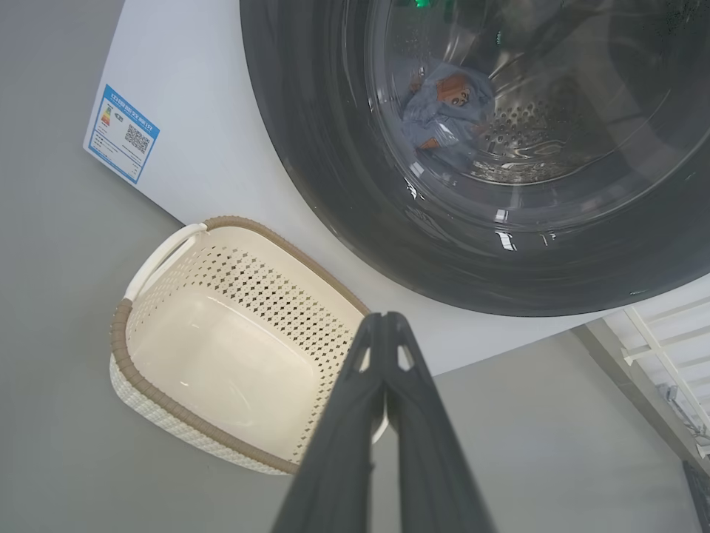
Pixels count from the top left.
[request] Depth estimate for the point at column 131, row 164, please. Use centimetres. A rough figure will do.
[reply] I'd estimate 44 cm.
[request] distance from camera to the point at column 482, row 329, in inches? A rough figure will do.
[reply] The camera is 18 in from the point at column 482, row 329.
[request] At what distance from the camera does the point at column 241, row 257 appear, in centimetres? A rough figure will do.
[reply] About 45 cm.
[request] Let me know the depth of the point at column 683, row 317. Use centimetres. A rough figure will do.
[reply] Depth: 97 cm.
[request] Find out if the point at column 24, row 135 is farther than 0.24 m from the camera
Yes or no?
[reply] Yes
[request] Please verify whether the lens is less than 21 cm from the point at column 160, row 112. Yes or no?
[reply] No
